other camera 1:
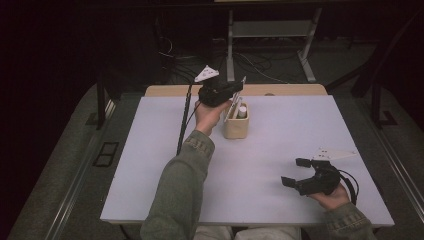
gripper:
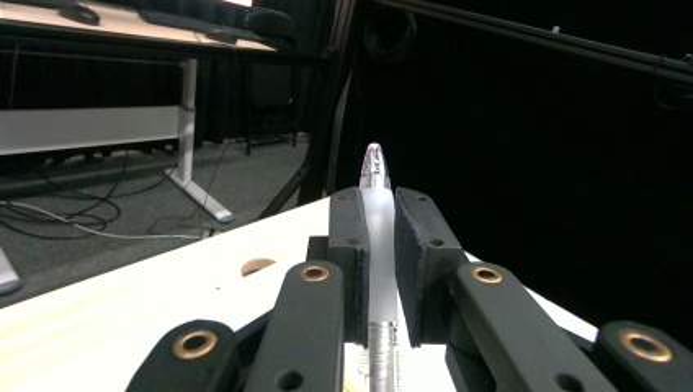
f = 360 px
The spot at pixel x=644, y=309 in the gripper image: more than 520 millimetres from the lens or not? yes
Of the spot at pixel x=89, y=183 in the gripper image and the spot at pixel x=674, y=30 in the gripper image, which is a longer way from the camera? spot at pixel x=89, y=183 in the gripper image
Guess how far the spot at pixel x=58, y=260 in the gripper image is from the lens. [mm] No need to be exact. 1164
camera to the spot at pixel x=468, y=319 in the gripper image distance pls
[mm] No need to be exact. 63
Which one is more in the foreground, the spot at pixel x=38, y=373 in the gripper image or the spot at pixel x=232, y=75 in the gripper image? spot at pixel x=38, y=373 in the gripper image
